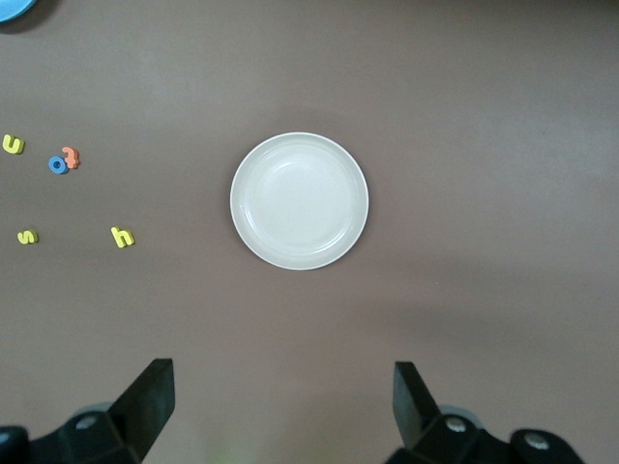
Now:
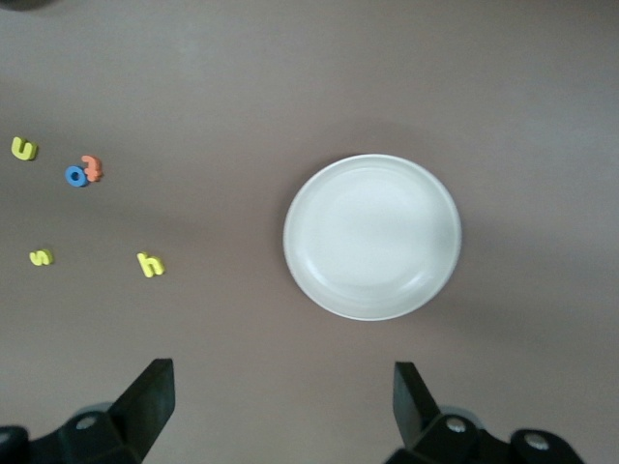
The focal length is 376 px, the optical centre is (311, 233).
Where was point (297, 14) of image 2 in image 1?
[231, 29]
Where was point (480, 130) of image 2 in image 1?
[378, 110]
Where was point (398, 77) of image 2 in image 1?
[312, 73]
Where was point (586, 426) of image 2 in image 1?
[491, 351]
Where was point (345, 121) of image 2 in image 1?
[274, 109]
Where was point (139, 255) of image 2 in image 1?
[112, 229]
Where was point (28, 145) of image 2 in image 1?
[16, 141]
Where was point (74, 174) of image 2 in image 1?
[56, 163]
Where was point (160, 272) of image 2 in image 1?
[130, 242]
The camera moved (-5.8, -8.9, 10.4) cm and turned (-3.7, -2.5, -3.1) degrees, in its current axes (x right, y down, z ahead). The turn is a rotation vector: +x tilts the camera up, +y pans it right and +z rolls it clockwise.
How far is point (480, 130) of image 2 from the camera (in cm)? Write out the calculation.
Same point in image 1: (378, 110)
Lens distortion: small
Without the rotation = (378, 110) rotated by (3.7, 2.5, 3.1) degrees = (404, 86)
Disparity in x = 404 - 480 = -76 px
Pixels from centre = 404 - 311 = 93 px
Depth = (focal length * move right - pixels from centre * move ahead) / disparity = (376 * (-5.8) - 93 * 10.4) / (-76) = (-2180.8 - 967.2) / (-76) = -3148 / (-76) = 41.4 cm
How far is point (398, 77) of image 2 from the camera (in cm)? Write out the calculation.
Same point in image 1: (312, 73)
Lens distortion: small
Without the rotation = (312, 73) rotated by (3.7, 2.5, 3.1) degrees = (338, 44)
Disparity in x = 338 - 398 = -60 px
Pixels from centre = 338 - 311 = 27 px
Depth = (focal length * move right - pixels from centre * move ahead) / disparity = (376 * (-5.8) - 27 * 10.4) / (-60) = (-2180.8 - 280.8) / (-60) = -2461.6 / (-60) = 41.0 cm
